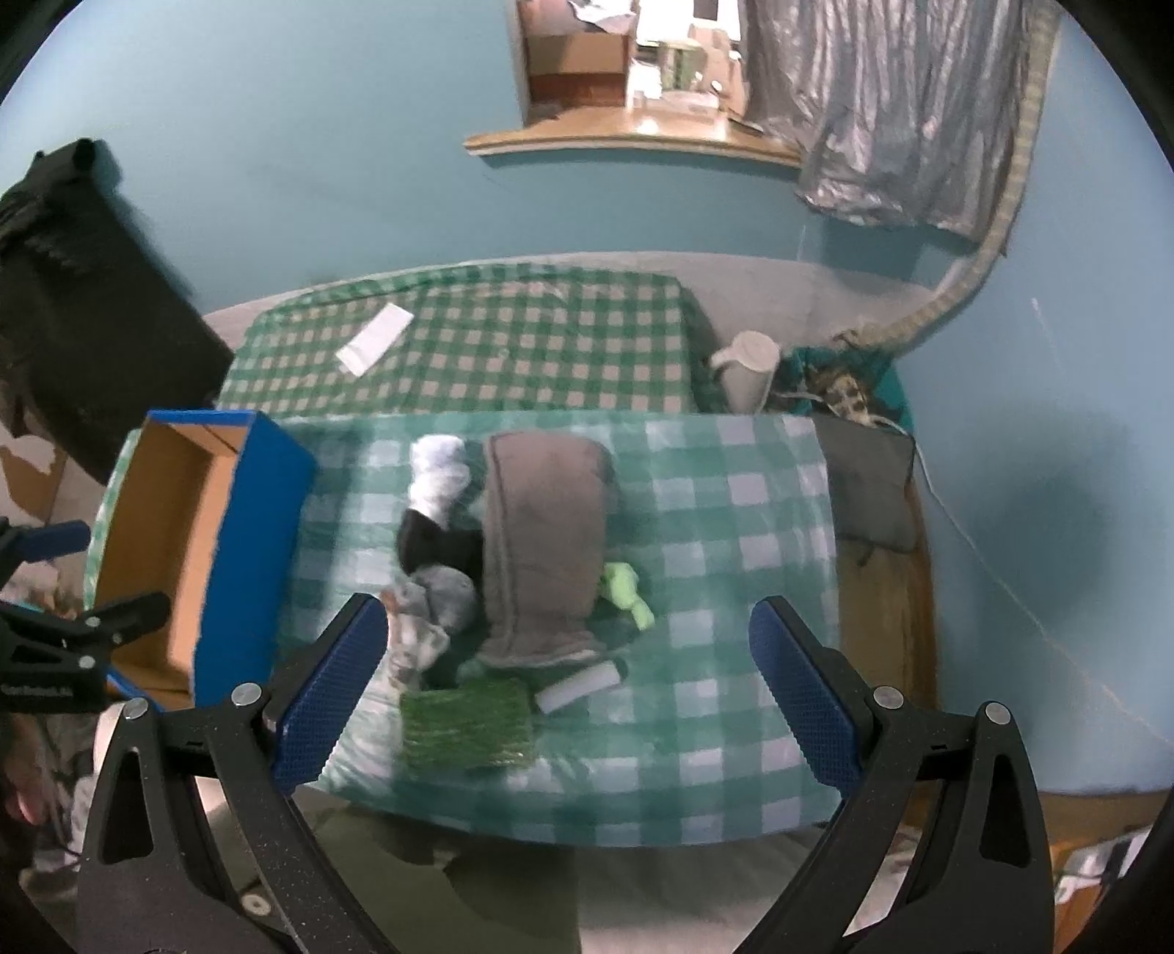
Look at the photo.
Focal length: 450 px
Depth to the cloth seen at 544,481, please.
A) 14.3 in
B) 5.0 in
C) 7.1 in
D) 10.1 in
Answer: A
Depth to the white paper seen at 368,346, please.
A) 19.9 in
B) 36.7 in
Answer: B
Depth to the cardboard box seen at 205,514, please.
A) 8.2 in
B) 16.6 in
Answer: B
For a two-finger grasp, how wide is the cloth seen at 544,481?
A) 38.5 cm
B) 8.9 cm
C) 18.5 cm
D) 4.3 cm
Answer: B
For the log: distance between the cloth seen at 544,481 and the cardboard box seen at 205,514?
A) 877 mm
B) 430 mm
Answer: B
